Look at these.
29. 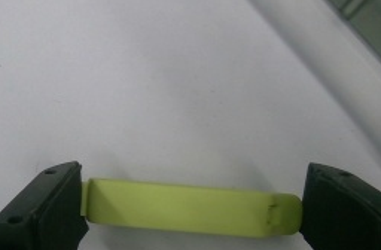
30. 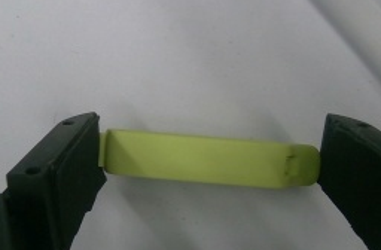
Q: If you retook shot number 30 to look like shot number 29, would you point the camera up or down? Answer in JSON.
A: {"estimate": "up"}
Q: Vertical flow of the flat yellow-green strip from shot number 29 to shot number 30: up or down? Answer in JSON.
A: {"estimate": "up"}
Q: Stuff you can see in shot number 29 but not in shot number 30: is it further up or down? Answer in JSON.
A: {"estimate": "up"}
